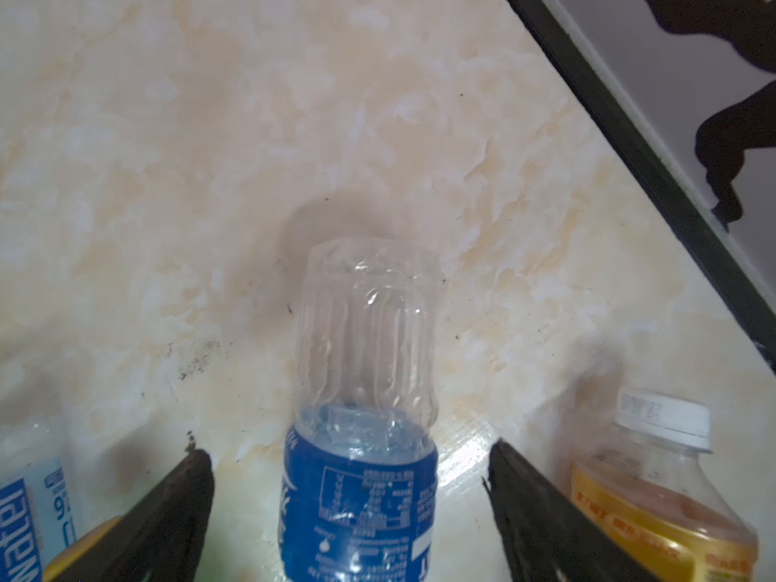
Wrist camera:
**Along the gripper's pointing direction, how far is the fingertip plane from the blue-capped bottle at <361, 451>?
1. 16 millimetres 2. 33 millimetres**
1

